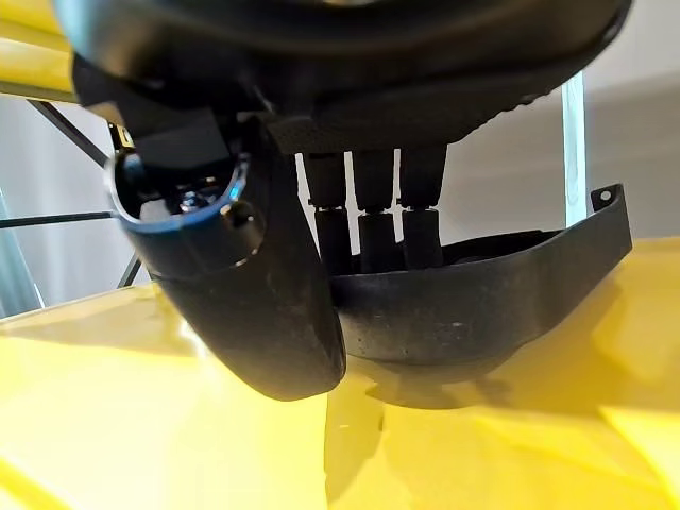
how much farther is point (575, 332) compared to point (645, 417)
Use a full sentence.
The range offset of point (575, 332) beyond point (645, 417) is 1.9 inches.
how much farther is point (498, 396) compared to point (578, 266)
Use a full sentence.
The range offset of point (498, 396) beyond point (578, 266) is 0.8 inches.
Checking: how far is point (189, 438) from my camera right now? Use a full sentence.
Point (189, 438) sits 5.3 inches from the camera.
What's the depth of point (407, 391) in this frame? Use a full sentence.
The distance from the camera to point (407, 391) comes out to 5.2 inches.
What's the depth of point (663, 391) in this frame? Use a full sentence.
The camera sees point (663, 391) at a depth of 4.5 inches.
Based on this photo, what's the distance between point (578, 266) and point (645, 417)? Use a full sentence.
A string stretched from point (578, 266) to point (645, 417) would measure 2.2 inches.
